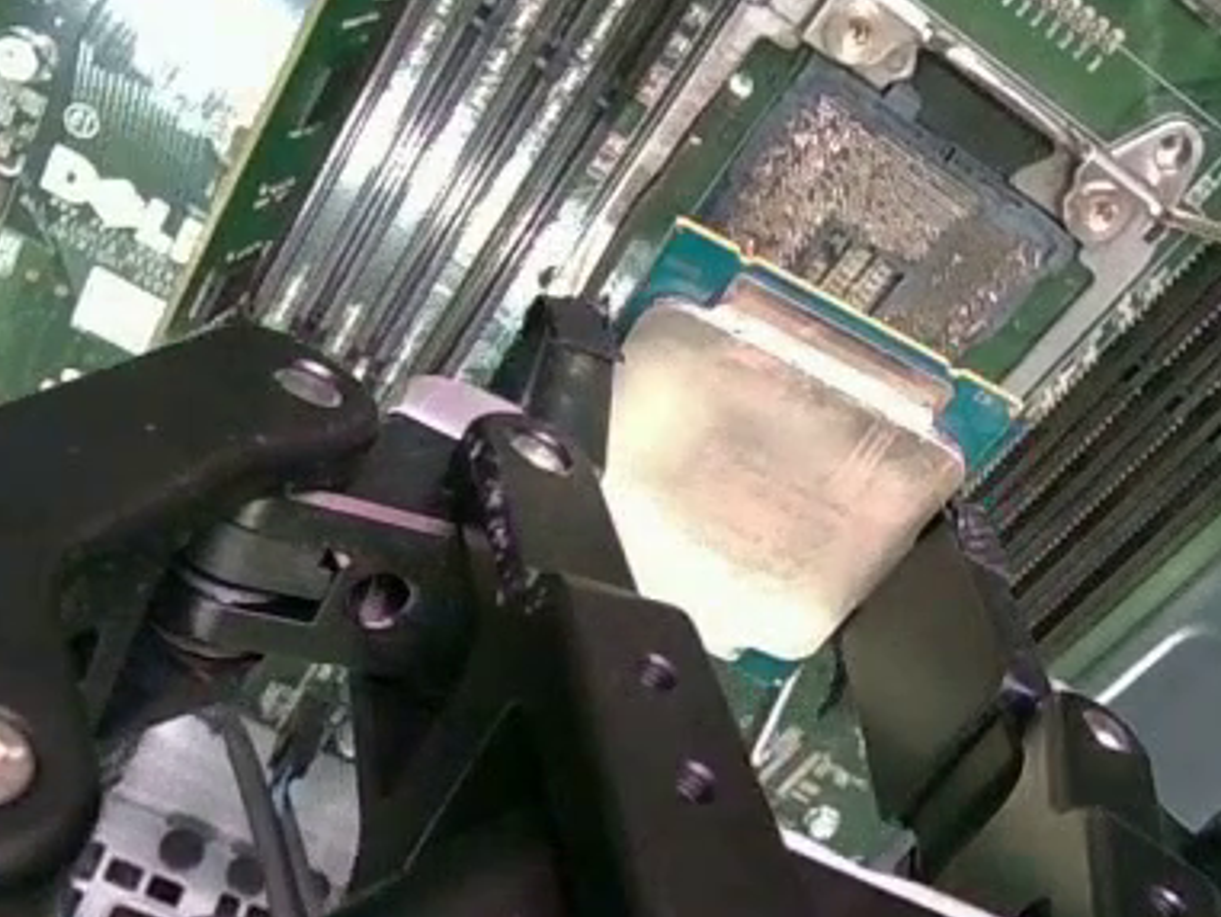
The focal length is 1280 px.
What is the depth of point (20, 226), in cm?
20.0
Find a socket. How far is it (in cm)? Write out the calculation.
Location: (886, 197)
Endpoints: (750, 132), (1020, 306)
Span in the image = √((1020 - 750)² + (306 - 132)²) = 321 px
Actual span ≈ 5.1 cm
Distance from the camera = focal length · actual span / span in the image = 1280 · 5.1 / 321 = 20.3 cm
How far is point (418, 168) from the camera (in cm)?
19.1
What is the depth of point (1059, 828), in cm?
10.3
